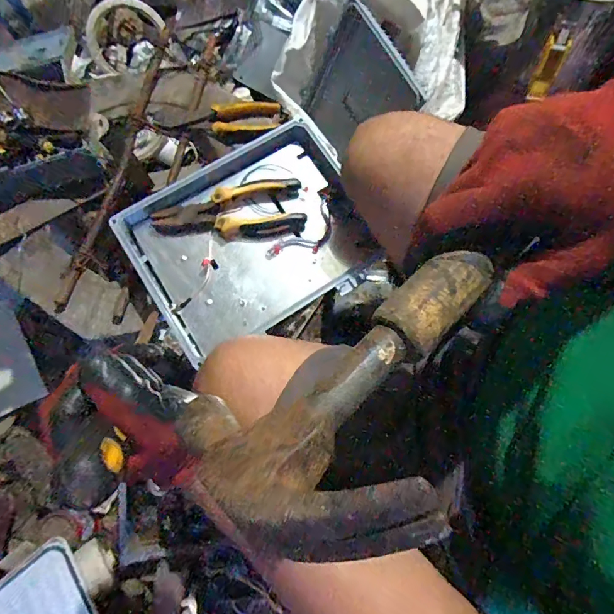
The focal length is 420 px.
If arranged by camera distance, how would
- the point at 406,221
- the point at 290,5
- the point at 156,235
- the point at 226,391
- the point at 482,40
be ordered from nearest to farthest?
the point at 226,391 → the point at 406,221 → the point at 156,235 → the point at 482,40 → the point at 290,5

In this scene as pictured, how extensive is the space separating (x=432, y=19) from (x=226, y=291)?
1.765ft

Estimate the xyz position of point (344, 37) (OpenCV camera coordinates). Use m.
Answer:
(0.065, -0.468, 0.704)

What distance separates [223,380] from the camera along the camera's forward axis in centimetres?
37.7

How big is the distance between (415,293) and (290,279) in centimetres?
32.3

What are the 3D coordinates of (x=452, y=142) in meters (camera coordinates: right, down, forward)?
(0.140, -0.158, 0.393)

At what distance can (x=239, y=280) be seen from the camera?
512 millimetres

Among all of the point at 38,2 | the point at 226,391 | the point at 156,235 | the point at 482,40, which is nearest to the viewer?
the point at 226,391

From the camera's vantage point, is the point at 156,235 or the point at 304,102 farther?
the point at 304,102

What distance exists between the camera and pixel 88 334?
503 millimetres

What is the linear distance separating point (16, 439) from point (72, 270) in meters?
0.483

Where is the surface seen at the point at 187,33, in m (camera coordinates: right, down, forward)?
(-0.306, -0.701, 1.042)

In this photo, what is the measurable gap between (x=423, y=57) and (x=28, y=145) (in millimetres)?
590

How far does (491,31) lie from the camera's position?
0.727 m

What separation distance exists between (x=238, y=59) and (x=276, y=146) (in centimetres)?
59.5

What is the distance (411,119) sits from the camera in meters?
0.391

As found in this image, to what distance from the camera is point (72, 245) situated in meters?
0.551

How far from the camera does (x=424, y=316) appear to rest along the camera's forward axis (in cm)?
19.7

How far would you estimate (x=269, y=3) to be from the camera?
945 millimetres

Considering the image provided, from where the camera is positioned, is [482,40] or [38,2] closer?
[482,40]

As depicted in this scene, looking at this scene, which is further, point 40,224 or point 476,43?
point 476,43

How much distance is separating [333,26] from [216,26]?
18.42 inches

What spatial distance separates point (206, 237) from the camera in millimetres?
515
